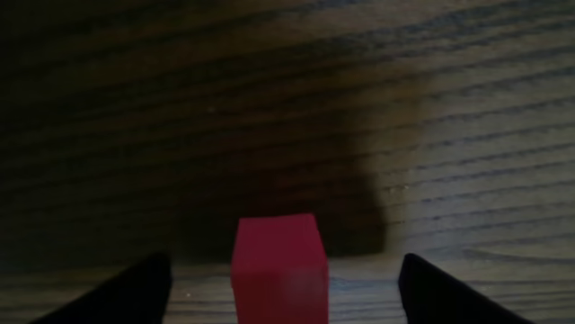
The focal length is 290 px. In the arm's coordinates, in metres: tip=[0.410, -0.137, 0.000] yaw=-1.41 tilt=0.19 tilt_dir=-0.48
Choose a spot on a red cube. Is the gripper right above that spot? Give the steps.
Red cube: at (279, 268)
Where the gripper would land: (281, 270)
Gap right in the image ≈ -0.002 m
Gap up in the image ≈ 0.014 m
Image right, in the arm's axes = (cos(yaw), sin(yaw)) = (cos(-1.41), sin(-1.41)) = (0.160, -0.987)
Image up, in the arm's axes = (-sin(yaw), cos(yaw)) = (0.987, 0.160)
Move = gap right × image right + gap up × image up = -0.002 × (0.160, -0.987) + 0.014 × (0.987, 0.160) = (0.013, 0.004) m
Goal = tip + move = (0.410, -0.137) + (0.013, 0.004) = (0.423, -0.133) m
Distance to move = √(0.013² + 0.004²) = 0.014 m
Lined up (within 0.02 m)? 0.014 < 0.02, so yes
